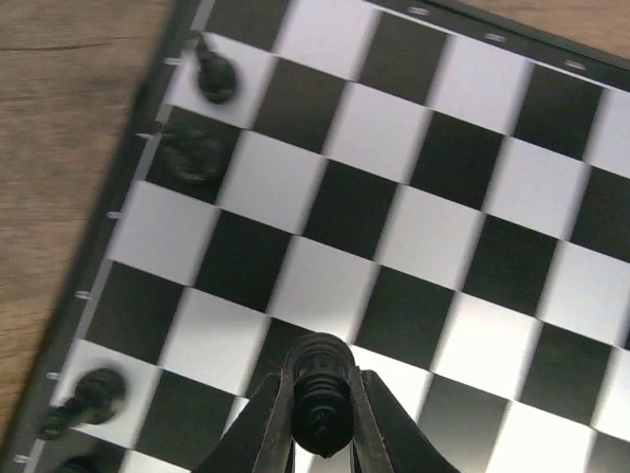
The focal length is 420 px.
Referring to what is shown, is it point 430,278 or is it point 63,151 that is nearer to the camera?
point 430,278

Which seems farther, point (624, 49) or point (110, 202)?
point (624, 49)

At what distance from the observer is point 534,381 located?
15.1cm

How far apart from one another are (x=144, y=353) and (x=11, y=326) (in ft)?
0.213

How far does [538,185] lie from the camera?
157 millimetres

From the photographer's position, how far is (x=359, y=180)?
15.8 centimetres

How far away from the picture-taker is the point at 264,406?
7.2 centimetres

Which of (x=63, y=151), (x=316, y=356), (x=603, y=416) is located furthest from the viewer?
(x=63, y=151)

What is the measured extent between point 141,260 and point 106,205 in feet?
0.082

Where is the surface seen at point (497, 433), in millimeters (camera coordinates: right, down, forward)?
(68, 73, 150)

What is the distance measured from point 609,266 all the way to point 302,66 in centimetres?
14.0

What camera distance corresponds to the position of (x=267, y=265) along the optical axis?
6.10 inches

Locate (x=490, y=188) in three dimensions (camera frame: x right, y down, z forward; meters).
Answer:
(0.067, -0.018, 0.157)

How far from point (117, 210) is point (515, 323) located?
156 mm

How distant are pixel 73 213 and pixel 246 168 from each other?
0.079 m

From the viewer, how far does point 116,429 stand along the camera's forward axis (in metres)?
0.151

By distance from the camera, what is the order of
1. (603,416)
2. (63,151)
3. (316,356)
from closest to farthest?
(316,356), (603,416), (63,151)

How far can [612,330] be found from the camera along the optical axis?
0.500 ft

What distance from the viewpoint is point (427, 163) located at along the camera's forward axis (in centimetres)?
15.8

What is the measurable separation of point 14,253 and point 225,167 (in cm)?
9.9

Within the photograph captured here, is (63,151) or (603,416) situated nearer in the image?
(603,416)

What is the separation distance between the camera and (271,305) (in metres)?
0.154

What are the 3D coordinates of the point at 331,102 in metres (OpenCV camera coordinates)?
(0.006, -0.052, 0.160)
